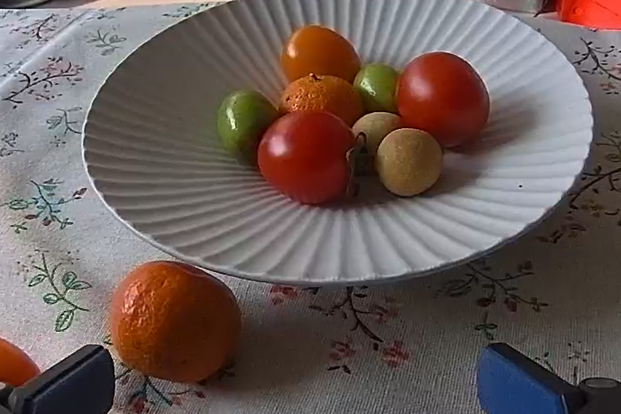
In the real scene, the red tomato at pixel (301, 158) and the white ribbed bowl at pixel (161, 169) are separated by 5.7 centimetres, point to point.
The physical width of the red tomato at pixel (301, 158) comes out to 3.5 centimetres.
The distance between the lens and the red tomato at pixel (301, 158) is 21.6 centimetres.
